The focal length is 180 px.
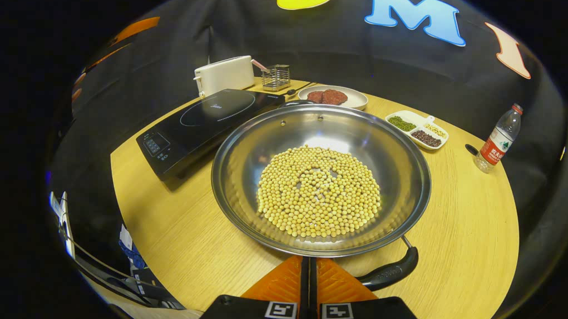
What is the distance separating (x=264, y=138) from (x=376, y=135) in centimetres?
17.3

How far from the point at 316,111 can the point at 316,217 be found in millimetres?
189

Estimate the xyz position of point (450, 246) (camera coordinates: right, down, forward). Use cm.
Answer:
(22.7, 13.2, 13.6)

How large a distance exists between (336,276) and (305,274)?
0.02 m

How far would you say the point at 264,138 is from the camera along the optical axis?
0.27 meters

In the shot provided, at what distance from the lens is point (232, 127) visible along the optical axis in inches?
13.09

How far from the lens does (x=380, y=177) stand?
0.736 feet

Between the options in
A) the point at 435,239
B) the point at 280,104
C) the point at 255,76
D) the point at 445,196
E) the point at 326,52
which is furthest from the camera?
the point at 255,76

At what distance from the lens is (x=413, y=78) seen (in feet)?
1.46

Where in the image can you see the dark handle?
[392,272]

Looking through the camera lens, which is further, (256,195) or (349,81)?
(349,81)

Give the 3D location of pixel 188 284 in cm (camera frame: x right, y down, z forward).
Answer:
(-13.0, 16.5, 14.6)

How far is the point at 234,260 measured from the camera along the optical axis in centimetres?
17.5

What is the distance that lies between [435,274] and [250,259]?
236 mm

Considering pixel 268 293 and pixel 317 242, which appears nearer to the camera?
pixel 268 293

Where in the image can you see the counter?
(473, 242)

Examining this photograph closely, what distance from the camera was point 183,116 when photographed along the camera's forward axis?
39.7cm

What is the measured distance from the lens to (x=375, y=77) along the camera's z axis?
54.2 centimetres

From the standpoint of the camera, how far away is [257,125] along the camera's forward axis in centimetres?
26.2
